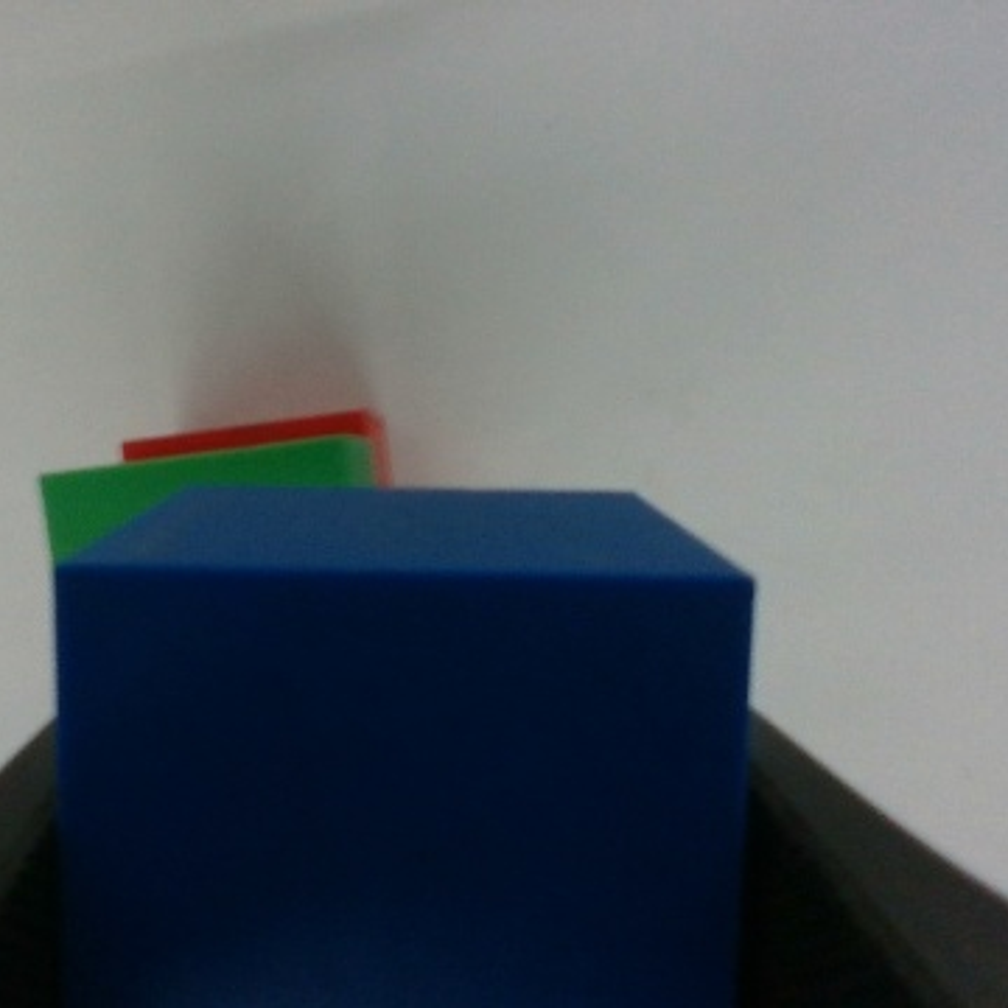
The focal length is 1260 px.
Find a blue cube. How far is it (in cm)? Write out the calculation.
Location: (404, 743)
Opposite edges: (57, 747), (749, 747)
Size in the image = 749 - 57 = 692 px
Physical size: about 5.5 cm
Distance from the camera = focal length * physical size / size in the image = 1260 * 5.5 / 692 = 10.0 cm
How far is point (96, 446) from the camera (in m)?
0.286
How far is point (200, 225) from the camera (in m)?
0.288
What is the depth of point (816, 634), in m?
0.280
